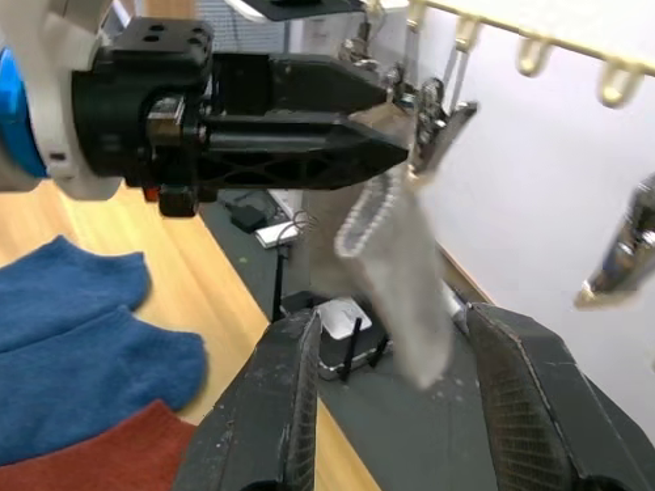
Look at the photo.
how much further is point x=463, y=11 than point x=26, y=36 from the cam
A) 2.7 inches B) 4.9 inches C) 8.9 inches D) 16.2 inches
A

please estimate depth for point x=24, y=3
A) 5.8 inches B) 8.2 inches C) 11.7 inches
A

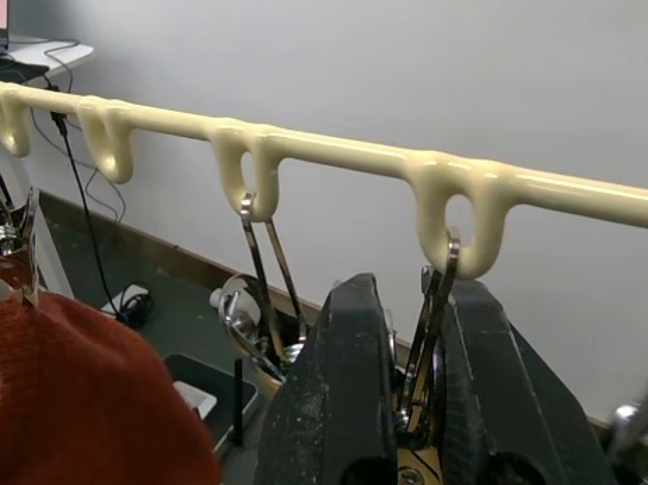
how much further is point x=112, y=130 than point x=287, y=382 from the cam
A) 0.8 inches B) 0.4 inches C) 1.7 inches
C

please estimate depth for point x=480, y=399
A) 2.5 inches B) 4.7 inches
A

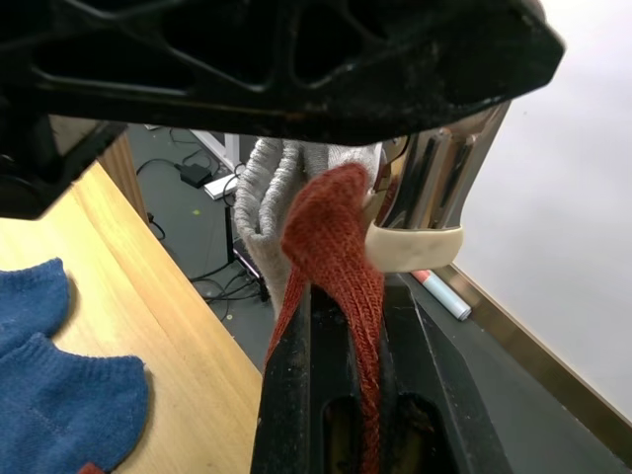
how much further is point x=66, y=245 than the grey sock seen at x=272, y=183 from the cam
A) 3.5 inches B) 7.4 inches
B

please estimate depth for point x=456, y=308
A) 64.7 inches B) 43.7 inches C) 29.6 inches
B

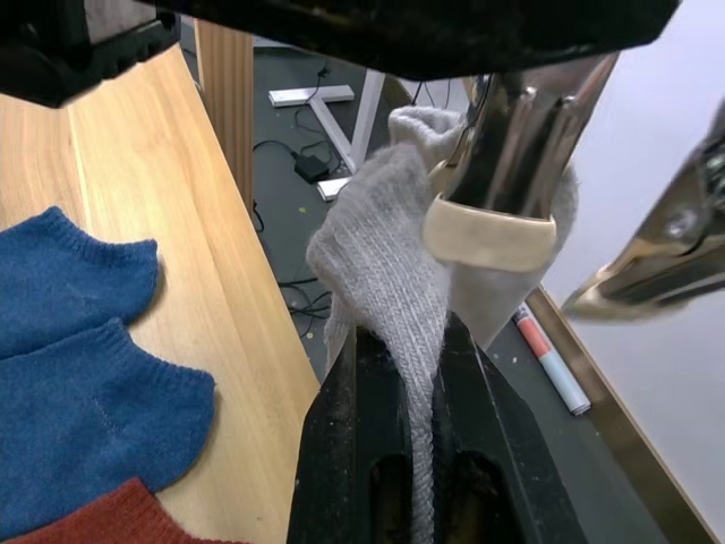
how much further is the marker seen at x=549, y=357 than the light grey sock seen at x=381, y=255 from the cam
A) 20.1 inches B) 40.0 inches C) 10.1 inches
B

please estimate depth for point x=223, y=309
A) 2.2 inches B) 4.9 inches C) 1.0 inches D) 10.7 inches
D

